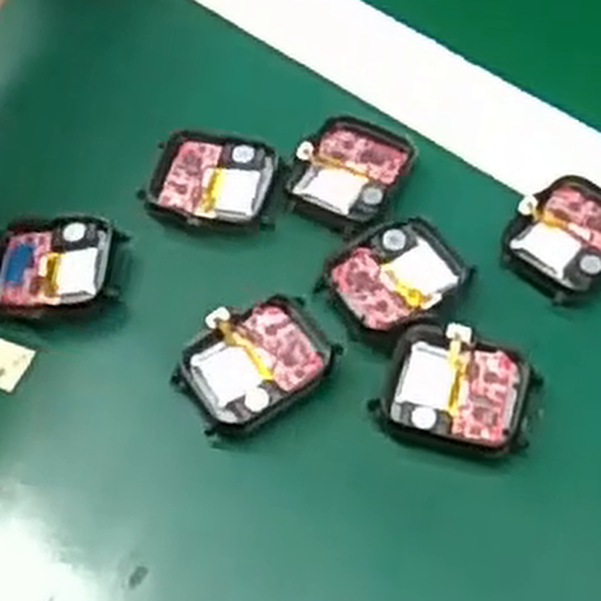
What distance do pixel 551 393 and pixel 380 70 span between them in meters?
0.157

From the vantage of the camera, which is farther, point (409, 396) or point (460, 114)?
point (460, 114)

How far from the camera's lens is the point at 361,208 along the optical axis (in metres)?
0.414

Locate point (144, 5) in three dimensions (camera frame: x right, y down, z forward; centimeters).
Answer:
(-6.4, -12.1, 48.6)

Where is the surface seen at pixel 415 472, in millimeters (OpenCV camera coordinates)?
(35, 52, 365)

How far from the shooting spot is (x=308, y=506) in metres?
0.366

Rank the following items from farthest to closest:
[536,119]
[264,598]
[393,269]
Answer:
[536,119] → [393,269] → [264,598]

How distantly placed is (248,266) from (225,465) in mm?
69

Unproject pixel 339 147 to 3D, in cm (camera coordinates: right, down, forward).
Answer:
(1.4, -5.5, 42.8)

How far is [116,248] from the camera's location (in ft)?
1.345

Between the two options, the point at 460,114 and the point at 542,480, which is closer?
the point at 542,480

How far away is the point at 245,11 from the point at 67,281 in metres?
0.147

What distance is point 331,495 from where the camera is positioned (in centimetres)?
36.6

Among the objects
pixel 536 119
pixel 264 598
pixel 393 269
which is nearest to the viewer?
pixel 264 598

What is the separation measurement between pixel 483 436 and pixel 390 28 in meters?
0.187

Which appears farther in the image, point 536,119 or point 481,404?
point 536,119

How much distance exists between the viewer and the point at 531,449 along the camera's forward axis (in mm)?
364

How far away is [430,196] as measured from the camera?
1.357 feet

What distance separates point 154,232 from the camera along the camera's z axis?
1.360 ft

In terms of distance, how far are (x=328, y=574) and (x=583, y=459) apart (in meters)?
0.083

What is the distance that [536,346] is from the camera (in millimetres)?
380

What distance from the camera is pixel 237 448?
0.374 meters

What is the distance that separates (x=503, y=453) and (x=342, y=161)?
0.403ft
